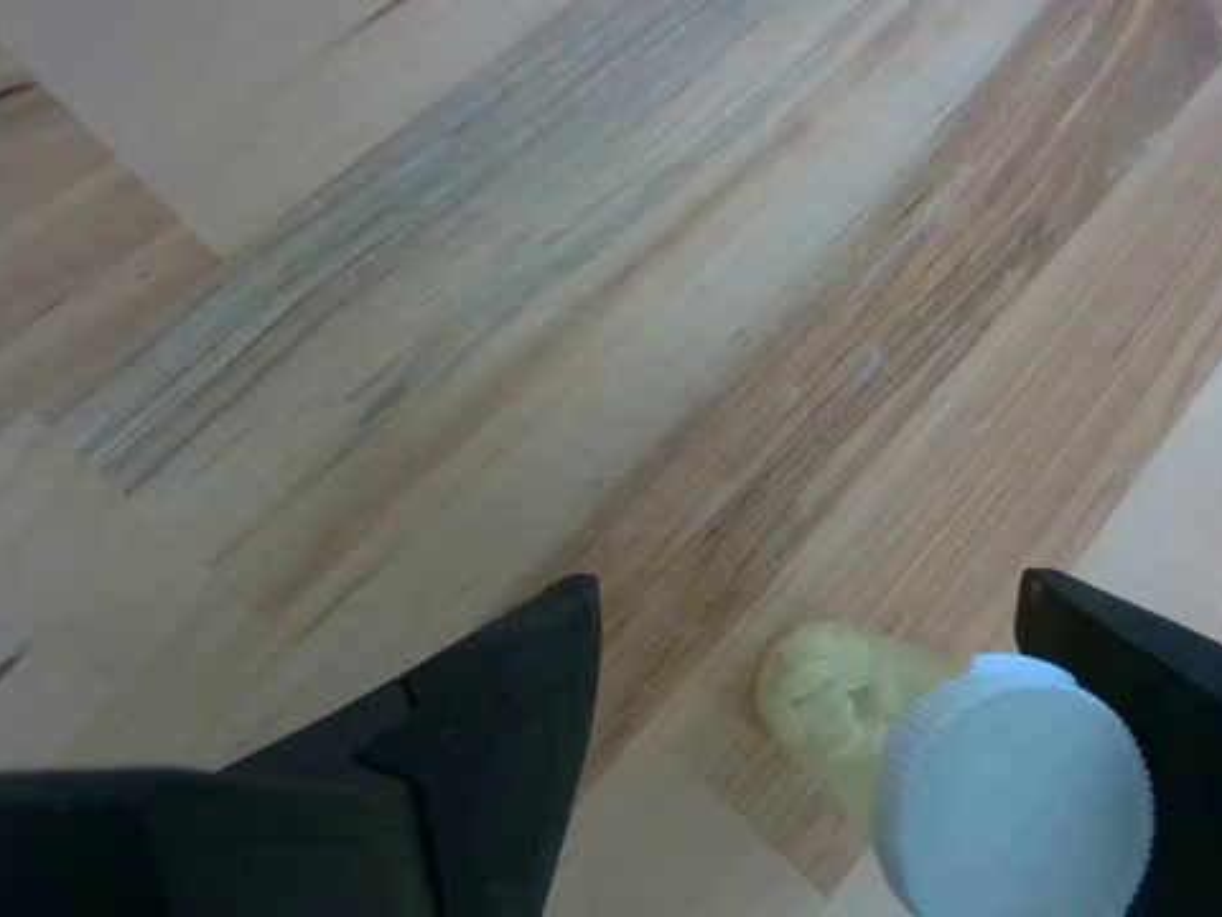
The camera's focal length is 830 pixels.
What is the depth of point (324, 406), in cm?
11.2
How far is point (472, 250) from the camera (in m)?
0.120
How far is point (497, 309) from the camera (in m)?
0.121
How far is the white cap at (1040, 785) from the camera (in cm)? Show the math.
True span ~ 2.3 cm
Edges: (879, 785), (1149, 785)
Apparent span = 1149 - 879 = 270 px
Depth = focal length * true span / apparent span = 830 * 2.3 / 270 = 7.1 cm
